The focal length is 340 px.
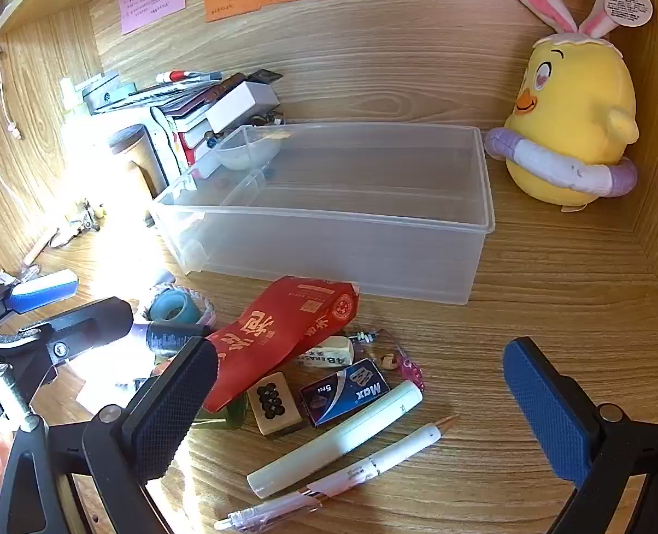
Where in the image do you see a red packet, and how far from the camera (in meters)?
(279,338), 0.181 meters

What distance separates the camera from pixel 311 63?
1.241ft

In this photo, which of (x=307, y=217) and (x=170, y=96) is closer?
(x=307, y=217)

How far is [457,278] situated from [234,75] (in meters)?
0.366

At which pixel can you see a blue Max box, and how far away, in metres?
[345, 392], 0.189 metres

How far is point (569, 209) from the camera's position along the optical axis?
274 mm

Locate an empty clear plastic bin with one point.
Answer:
[345,261]

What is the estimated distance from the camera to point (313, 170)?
1.204ft

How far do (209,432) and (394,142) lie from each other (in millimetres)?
296

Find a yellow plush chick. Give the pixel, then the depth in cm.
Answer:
[574, 119], 20.2 cm

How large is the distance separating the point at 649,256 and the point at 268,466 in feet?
1.167

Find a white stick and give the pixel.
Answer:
(339, 441)

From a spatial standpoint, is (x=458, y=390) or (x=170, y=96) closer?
(x=458, y=390)

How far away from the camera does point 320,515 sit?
0.471 feet

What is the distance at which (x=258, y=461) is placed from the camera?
0.171 m

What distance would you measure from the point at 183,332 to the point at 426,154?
268mm

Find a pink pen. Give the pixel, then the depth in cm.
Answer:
[339,480], 15.0 cm

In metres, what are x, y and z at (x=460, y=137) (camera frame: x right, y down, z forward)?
(0.124, -0.122, 0.286)

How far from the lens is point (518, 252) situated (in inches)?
10.02

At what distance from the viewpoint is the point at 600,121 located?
0.186 metres

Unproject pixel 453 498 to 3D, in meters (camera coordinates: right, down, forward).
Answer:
(0.061, 0.123, 0.137)

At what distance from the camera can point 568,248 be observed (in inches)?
9.67

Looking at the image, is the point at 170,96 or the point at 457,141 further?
the point at 170,96
